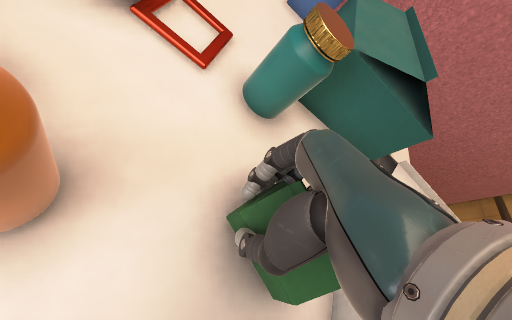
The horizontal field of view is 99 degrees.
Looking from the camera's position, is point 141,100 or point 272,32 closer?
point 141,100

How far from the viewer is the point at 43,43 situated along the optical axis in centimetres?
18.0

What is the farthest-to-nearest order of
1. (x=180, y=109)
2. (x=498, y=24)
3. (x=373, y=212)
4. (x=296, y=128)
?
1. (x=498, y=24)
2. (x=296, y=128)
3. (x=180, y=109)
4. (x=373, y=212)

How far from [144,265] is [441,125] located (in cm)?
136.0

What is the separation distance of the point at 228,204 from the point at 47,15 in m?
0.232

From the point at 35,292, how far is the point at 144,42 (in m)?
0.232

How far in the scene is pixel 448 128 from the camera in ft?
3.504

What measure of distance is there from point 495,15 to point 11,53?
3.917 feet

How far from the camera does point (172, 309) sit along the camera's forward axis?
0.165m

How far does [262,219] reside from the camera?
176 millimetres

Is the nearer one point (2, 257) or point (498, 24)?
point (2, 257)

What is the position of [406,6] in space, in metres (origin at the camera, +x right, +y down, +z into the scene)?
(0.532, -0.542, 0.774)

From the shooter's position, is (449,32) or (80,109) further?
(449,32)

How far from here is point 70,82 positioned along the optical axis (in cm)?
18.1

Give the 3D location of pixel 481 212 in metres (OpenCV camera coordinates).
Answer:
(1.619, 0.377, 1.573)

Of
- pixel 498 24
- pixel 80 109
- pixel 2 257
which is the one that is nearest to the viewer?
pixel 2 257

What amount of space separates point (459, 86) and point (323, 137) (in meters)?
1.172

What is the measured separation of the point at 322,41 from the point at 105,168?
0.219 metres

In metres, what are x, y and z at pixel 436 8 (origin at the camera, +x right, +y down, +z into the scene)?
(0.622, -0.522, 0.754)

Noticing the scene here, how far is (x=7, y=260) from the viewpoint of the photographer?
0.420 ft

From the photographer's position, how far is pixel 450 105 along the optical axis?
98.4 centimetres

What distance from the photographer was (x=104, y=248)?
0.155m

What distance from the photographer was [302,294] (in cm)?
17.4
